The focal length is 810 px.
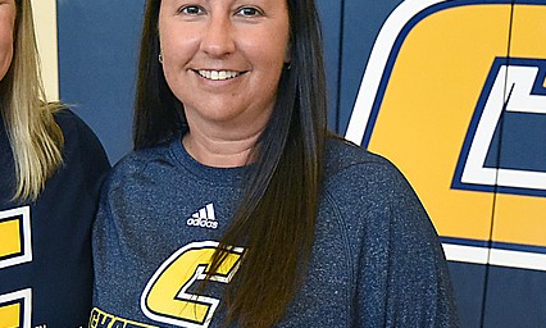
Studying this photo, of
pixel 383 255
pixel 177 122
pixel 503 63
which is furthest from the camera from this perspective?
pixel 503 63

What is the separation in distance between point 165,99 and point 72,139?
0.70 ft

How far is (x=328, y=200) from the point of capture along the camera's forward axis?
122 cm

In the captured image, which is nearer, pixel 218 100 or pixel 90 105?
pixel 218 100

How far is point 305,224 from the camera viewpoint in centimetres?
121

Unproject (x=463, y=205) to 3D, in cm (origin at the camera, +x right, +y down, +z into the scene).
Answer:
(82, 18, 357)

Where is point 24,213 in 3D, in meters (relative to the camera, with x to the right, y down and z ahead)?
(-0.42, 0.08, 1.33)

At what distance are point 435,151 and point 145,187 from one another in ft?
7.91

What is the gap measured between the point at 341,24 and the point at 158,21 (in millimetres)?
2304

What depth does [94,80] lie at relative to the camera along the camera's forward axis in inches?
156

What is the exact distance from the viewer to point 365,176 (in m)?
1.23

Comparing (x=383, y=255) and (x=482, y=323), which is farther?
(x=482, y=323)

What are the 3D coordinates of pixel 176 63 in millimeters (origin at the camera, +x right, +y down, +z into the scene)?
(-151, -157, 1253)

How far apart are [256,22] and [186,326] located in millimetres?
471

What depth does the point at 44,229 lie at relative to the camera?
1333 millimetres

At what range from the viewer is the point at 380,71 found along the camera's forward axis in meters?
3.56

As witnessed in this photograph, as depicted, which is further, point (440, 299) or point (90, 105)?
point (90, 105)

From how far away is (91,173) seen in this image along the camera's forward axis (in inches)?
57.9

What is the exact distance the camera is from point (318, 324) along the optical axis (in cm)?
117

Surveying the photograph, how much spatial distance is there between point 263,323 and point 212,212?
20cm

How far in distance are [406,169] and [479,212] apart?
1.17 ft

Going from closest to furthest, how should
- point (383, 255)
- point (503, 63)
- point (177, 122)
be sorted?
point (383, 255) < point (177, 122) < point (503, 63)

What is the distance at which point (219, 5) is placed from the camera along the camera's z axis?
48.2 inches
